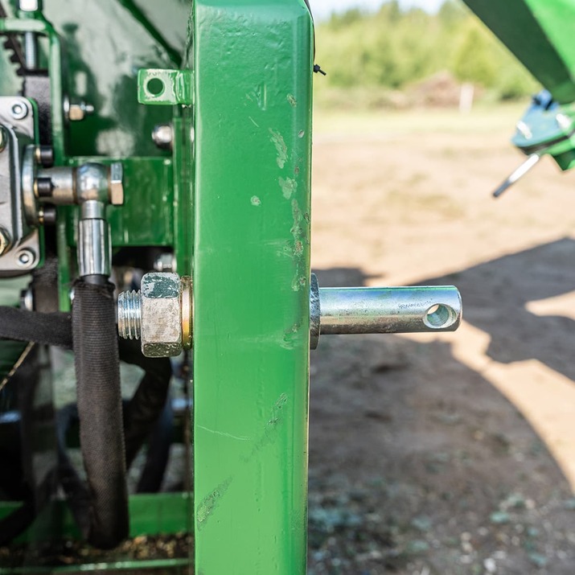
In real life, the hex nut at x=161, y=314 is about 4.5 cm long.
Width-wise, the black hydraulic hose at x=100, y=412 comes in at 2.7 cm.
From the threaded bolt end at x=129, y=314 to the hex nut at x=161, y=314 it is 3.1 cm.
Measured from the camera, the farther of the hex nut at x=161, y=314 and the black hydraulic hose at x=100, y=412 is the black hydraulic hose.
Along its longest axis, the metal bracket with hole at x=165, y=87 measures 3.1 cm.
